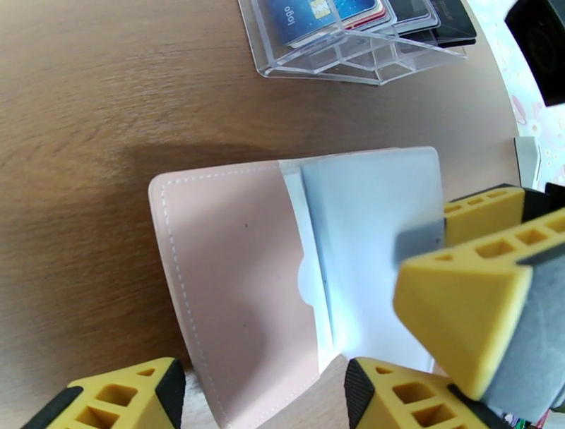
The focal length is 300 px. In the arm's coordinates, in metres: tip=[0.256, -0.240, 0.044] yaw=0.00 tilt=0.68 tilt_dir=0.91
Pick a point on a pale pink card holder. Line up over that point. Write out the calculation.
Pale pink card holder: at (233, 269)
Going straight down, the gripper lands at: (262, 356)
Gap right in the picture: about -0.011 m
Gap up in the picture: about 0.033 m
Picture right, in the arm's axes = (cos(yaw), sin(yaw)) = (cos(0.00), sin(0.00)) = (1.000, 0.000)
Picture up, in the arm's axes = (-sin(yaw), cos(yaw)) = (0.000, 1.000)
Move = gap right * picture right + gap up * picture up = -0.011 * (1.000, 0.000) + 0.033 * (0.000, 1.000) = (-0.011, 0.033) m
Goal = tip + move = (0.256, -0.240) + (-0.011, 0.033) = (0.245, -0.207) m
Distance to move = sqrt((-0.011)^2 + 0.033^2) = 0.035 m
Lined up to begin with (within 0.02 m)? 0.035 >= 0.02, so no
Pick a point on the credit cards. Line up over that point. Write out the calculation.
Credit cards: at (328, 15)
Going straight down, the gripper lands at: (262, 356)
Gap right in the picture: about 0.026 m
Gap up in the picture: about 0.140 m
Picture right, in the arm's axes = (cos(yaw), sin(yaw)) = (cos(0.00), sin(0.00)) = (1.000, 0.000)
Picture up, in the arm's axes = (-sin(yaw), cos(yaw)) = (0.000, 1.000)
Move = gap right * picture right + gap up * picture up = 0.026 * (1.000, 0.000) + 0.140 * (0.000, 1.000) = (0.026, 0.140) m
Goal = tip + move = (0.256, -0.240) + (0.026, 0.140) = (0.282, -0.100) m
Distance to move = sqrt(0.026^2 + 0.140^2) = 0.142 m
Lined up to begin with (within 0.02 m)? 0.142 >= 0.02, so no
